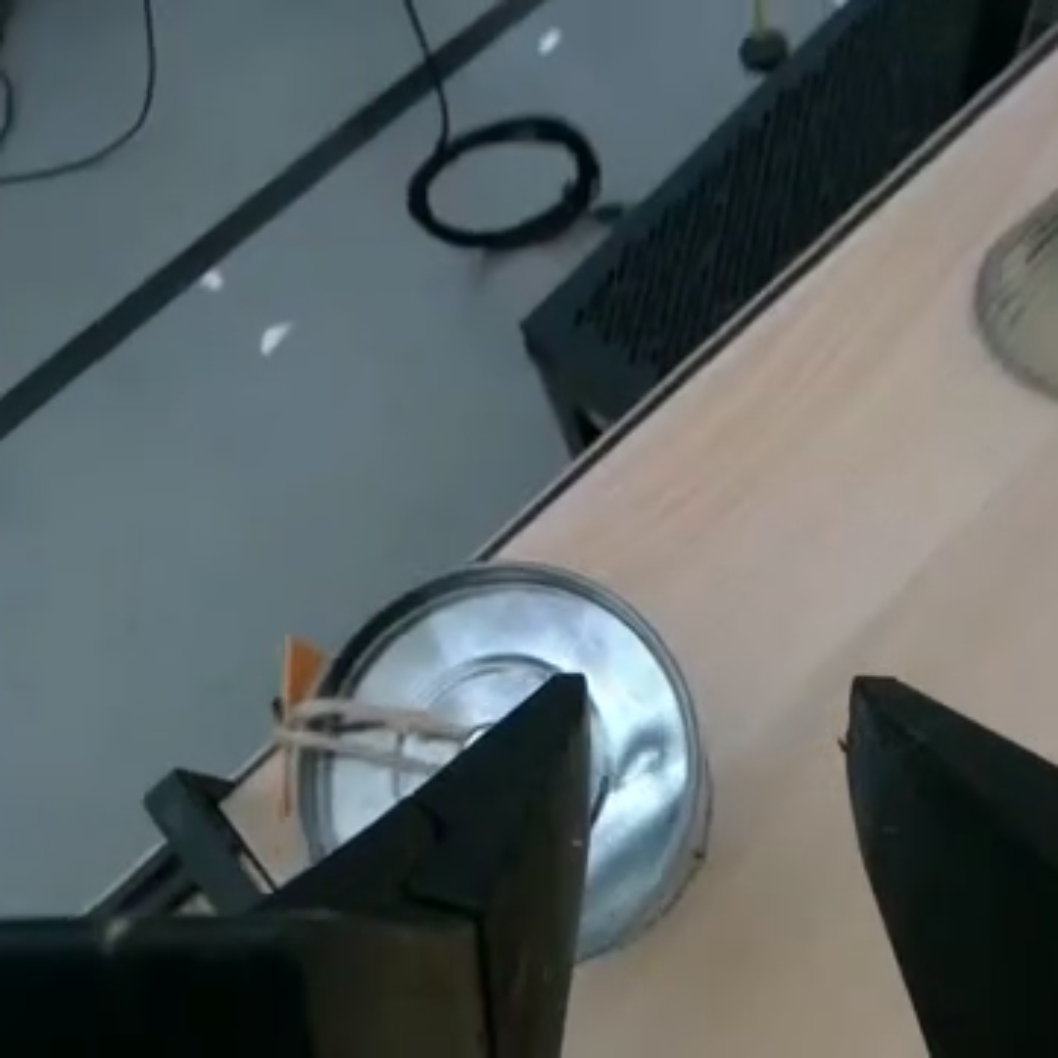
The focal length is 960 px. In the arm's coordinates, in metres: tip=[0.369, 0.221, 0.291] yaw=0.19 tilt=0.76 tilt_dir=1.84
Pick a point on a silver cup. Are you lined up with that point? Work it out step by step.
Silver cup: pixel (636, 771)
Spot straight below the gripper: (710, 787)
Error right in the image ≈ -0.014 m
Error up in the image ≈ 0.004 m
Image right, in the arm's axes = (cos(yaw), sin(yaw)) = (cos(0.19), sin(0.19)) = (0.982, 0.189)
Image up, in the arm's axes = (-sin(yaw), cos(yaw)) = (-0.189, 0.982)
Move = error right × image right + error up × image up = -0.014 × (0.982, 0.189) + 0.004 × (-0.189, 0.982) = (-0.015, 0.001) m
New position = tip + move = (0.369, 0.221) + (-0.015, 0.001) = (0.354, 0.222) m
Length of the move = √((-0.015)² + 0.001²) = 0.015 m
Lined up (within 0.02 m)? 0.015 < 0.02, so yes
